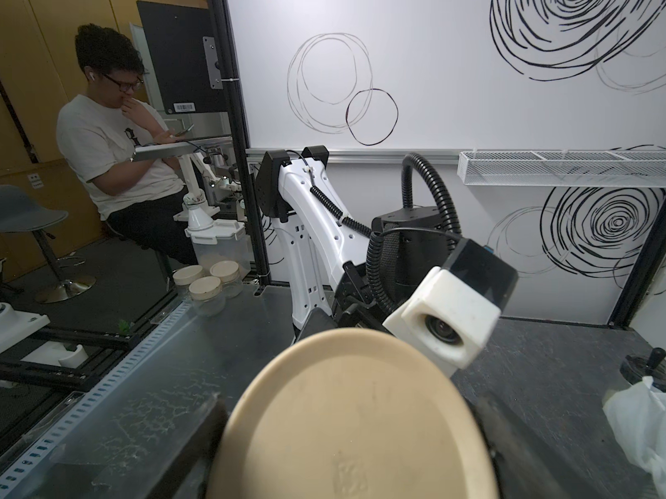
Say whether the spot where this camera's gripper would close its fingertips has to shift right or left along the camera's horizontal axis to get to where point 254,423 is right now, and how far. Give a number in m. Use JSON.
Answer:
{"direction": "left", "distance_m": 0.031}

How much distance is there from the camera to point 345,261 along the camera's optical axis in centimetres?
30.3

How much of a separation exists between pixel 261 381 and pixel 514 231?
2.564ft

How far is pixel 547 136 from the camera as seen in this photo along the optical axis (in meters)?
0.589

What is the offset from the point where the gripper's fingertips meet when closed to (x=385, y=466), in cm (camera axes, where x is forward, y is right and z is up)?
(-1.5, 0.8, -0.8)

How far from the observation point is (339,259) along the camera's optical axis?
30.9 cm

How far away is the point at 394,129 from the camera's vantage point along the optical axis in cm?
65.5

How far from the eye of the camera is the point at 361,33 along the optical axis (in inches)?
23.36

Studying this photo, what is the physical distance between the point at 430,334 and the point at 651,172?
760 millimetres

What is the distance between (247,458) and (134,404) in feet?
2.130

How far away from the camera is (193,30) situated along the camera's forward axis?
29.06 inches

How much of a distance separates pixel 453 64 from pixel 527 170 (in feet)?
0.874

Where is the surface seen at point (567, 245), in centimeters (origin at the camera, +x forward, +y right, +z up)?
(67.8, 60.3, 0.8)

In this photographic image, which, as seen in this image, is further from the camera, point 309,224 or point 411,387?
point 309,224

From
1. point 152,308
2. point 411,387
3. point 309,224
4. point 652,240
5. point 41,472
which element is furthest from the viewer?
point 152,308

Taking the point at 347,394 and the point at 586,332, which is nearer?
the point at 347,394

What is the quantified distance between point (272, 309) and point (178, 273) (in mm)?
294

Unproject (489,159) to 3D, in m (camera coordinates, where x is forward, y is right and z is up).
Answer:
(0.588, 0.343, 0.183)

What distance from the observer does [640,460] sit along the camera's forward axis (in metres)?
0.188

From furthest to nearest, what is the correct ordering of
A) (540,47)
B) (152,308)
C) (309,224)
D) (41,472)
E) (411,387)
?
(152,308), (540,47), (41,472), (309,224), (411,387)

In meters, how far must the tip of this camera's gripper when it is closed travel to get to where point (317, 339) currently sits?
0.024

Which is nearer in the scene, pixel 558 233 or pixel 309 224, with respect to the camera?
pixel 309 224

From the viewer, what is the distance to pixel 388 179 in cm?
70.6

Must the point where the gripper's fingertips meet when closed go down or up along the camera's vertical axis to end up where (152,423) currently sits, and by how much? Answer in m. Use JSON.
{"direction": "down", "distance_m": 0.251}

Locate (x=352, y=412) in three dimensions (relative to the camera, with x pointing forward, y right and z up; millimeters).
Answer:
(88, 7, -48)

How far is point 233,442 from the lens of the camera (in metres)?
0.087

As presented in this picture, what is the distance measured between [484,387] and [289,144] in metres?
0.690
